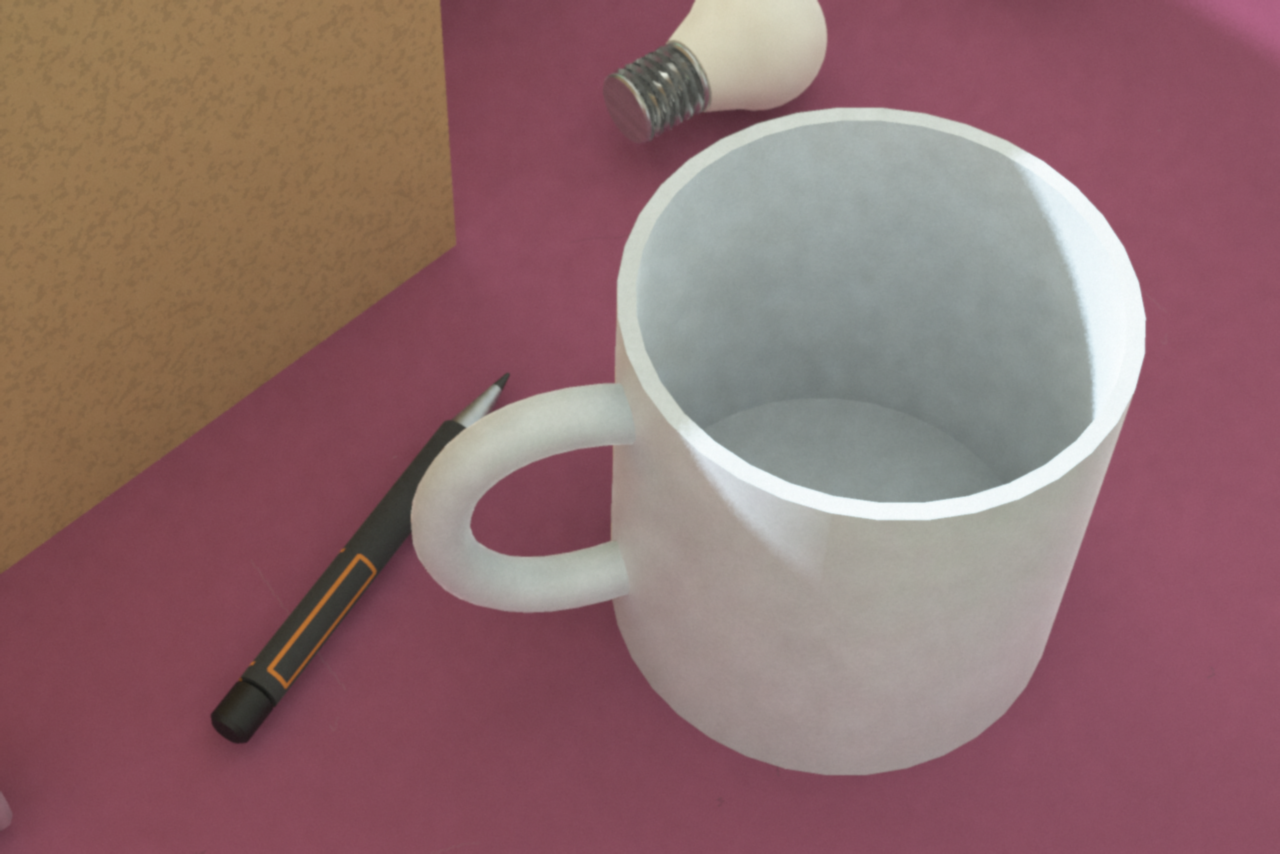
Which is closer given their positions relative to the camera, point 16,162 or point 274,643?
point 16,162

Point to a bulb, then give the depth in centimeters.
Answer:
(720, 65), 46.6 centimeters

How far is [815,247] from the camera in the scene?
1.313ft

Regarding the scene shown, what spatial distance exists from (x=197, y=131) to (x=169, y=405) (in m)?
0.07

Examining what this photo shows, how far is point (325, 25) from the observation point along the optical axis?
0.39 meters

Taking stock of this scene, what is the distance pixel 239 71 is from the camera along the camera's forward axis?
377 mm

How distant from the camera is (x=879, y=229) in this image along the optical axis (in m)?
0.40

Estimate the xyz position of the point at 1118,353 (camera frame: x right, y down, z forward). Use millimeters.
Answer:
(77, -12, 353)

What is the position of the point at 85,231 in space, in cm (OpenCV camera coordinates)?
(-9.4, -3.3, 37.3)

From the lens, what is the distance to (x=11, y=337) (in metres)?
0.38

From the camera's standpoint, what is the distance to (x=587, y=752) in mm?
396

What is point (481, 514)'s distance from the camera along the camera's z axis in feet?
1.40

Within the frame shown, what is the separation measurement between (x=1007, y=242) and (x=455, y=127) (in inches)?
5.88

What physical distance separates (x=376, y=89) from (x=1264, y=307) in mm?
191

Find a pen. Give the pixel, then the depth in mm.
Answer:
(337, 588), 405 mm

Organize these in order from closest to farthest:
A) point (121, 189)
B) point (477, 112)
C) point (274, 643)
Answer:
point (121, 189) → point (274, 643) → point (477, 112)

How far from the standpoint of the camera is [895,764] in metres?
0.39

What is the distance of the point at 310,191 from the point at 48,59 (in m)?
0.08

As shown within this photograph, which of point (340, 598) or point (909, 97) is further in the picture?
point (909, 97)
